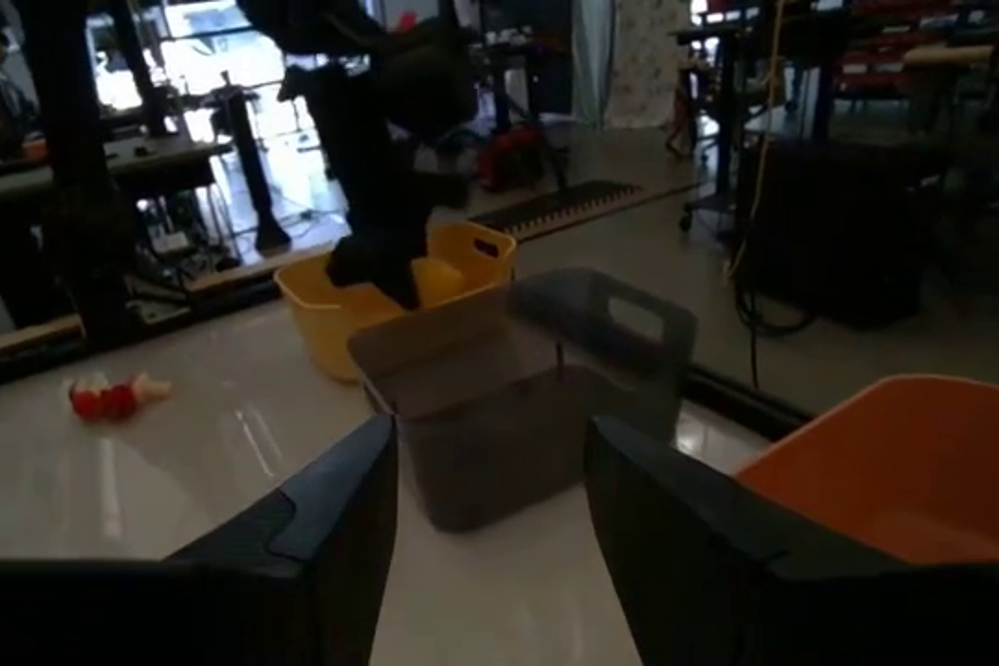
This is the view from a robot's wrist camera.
Query: how much further does the gripper need to advance to be level with the grey basket at pixel (494, 369)
[cm]
Result: roughly 33.7 cm
